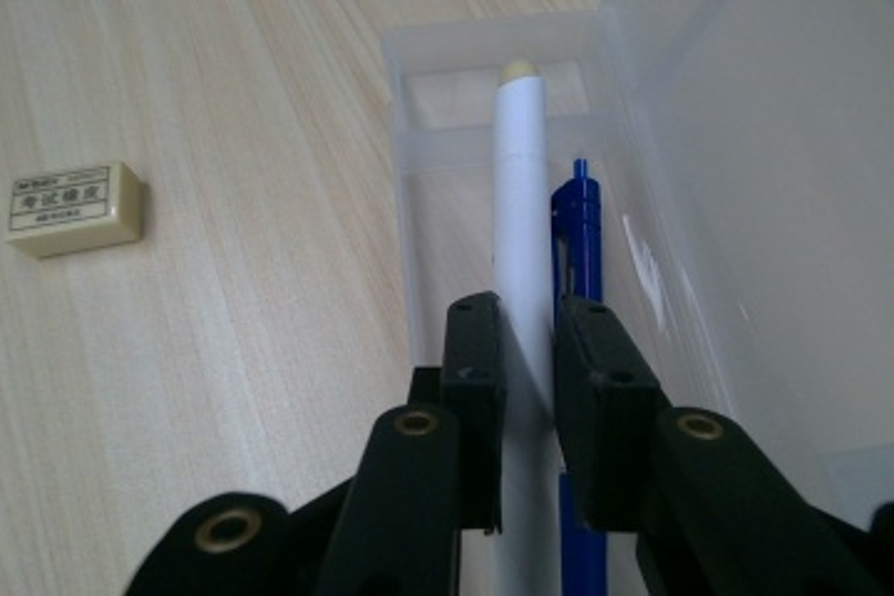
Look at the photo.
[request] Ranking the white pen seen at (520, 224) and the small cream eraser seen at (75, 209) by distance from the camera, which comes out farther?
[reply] The small cream eraser.
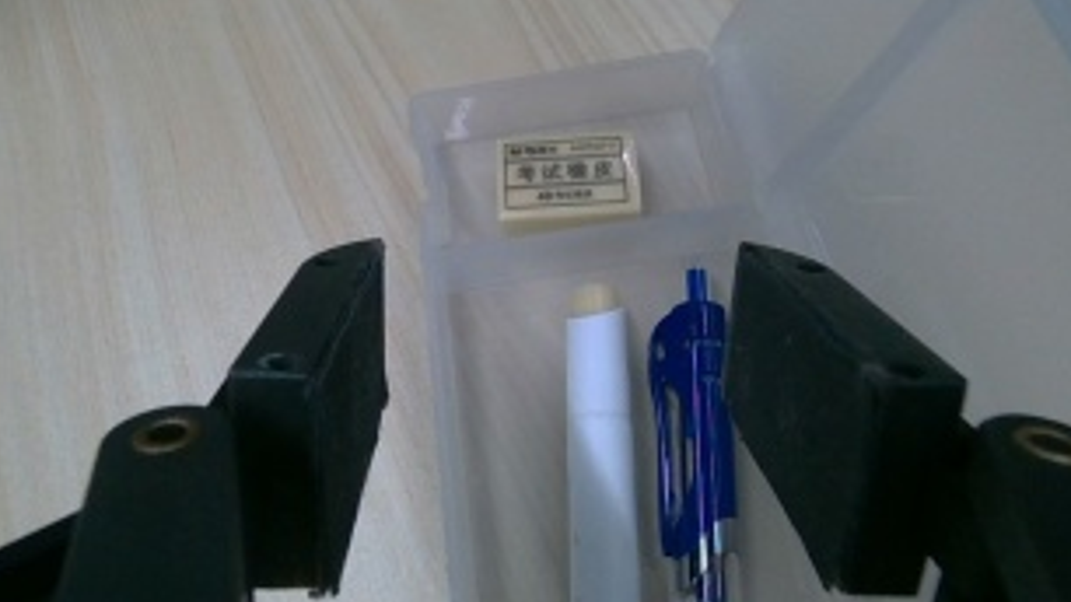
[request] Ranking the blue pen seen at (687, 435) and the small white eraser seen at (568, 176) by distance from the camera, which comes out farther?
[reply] The small white eraser.
